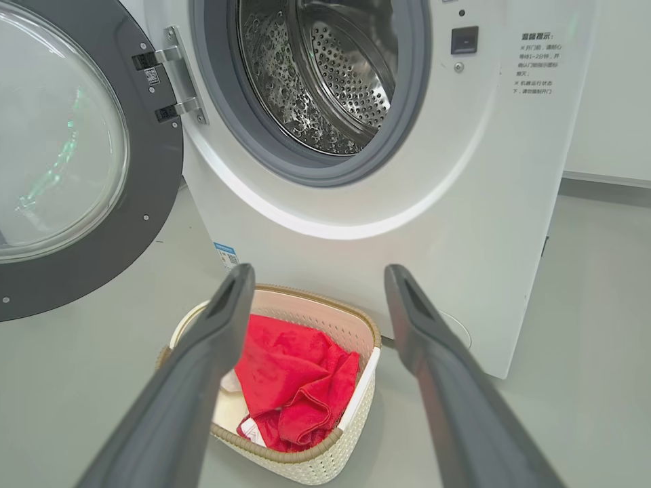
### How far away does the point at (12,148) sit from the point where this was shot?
0.348 m.

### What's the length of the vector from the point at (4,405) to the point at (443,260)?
0.900 m.

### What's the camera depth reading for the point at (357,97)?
0.822 m.

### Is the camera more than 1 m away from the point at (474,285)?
No.

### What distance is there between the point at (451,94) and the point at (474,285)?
0.230 m.

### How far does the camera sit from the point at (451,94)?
0.348 m.

